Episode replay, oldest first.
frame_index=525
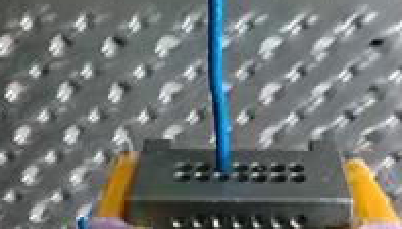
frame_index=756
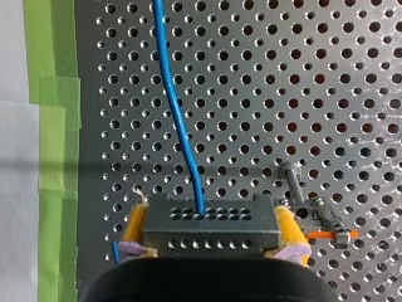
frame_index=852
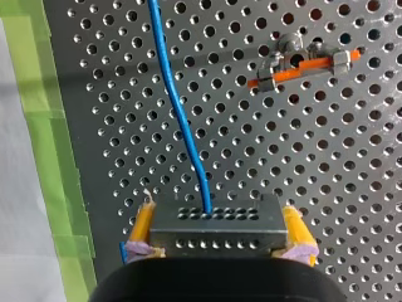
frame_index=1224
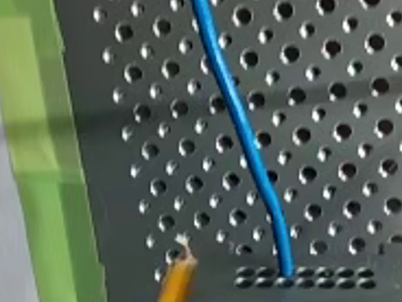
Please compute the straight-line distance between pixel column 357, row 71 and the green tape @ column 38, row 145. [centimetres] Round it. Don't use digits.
seventeen centimetres

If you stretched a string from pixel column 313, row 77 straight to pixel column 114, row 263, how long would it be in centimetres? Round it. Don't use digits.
fifteen centimetres

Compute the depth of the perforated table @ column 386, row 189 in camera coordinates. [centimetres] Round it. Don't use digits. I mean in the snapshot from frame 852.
thirty-one centimetres

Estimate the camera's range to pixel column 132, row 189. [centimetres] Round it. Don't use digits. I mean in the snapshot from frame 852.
thirty-six centimetres

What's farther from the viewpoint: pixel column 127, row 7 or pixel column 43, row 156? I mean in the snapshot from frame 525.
pixel column 43, row 156

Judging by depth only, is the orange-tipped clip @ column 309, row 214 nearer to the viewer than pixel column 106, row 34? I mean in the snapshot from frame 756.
yes

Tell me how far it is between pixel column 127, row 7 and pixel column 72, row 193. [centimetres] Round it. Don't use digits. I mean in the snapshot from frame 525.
nine centimetres

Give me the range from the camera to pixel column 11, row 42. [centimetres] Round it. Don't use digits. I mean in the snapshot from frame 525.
twenty-four centimetres

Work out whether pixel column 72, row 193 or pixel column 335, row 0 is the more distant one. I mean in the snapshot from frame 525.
pixel column 72, row 193

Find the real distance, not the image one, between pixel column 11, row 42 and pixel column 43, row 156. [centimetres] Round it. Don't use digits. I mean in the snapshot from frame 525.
five centimetres

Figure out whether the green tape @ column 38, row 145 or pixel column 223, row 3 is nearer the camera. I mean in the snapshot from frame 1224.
pixel column 223, row 3

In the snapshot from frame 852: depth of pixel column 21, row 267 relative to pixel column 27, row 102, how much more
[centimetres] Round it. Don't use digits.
seven centimetres

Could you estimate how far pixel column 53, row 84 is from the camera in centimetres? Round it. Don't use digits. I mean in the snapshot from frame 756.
thirty-six centimetres

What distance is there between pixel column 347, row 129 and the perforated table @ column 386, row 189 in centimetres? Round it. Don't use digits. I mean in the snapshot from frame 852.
six centimetres

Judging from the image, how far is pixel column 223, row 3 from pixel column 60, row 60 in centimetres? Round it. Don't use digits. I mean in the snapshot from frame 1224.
nine centimetres

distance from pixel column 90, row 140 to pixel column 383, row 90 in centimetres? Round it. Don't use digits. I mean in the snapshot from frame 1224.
fifteen centimetres

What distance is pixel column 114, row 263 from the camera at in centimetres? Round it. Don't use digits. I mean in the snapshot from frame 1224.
thirty-seven centimetres

